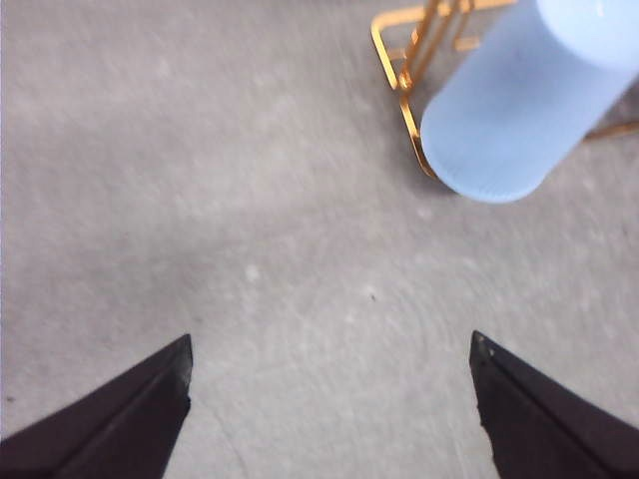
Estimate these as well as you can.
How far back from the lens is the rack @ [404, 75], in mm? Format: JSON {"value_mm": 315}
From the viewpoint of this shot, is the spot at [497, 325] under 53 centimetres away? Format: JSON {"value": true}
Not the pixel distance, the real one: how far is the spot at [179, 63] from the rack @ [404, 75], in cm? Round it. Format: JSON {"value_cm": 16}
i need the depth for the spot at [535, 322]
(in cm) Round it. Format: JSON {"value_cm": 31}
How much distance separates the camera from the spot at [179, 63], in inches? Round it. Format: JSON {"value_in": 13}
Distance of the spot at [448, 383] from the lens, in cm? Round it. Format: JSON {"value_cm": 29}
